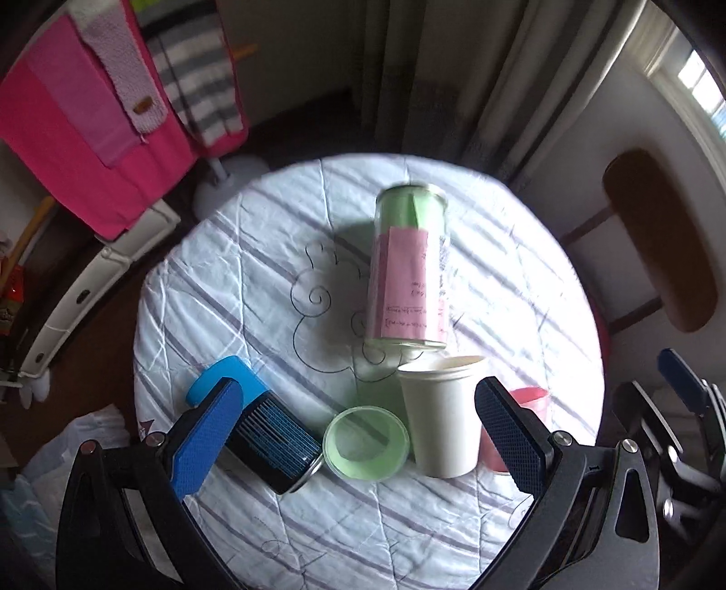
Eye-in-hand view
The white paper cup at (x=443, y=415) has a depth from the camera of 195 millimeters.
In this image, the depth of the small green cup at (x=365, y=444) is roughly 223 millimeters.
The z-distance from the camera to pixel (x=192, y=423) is 74 millimeters.
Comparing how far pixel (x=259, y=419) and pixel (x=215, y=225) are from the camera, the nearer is pixel (x=259, y=419).
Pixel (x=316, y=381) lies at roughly 257 millimeters from the camera.
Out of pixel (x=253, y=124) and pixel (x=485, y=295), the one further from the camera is pixel (x=253, y=124).
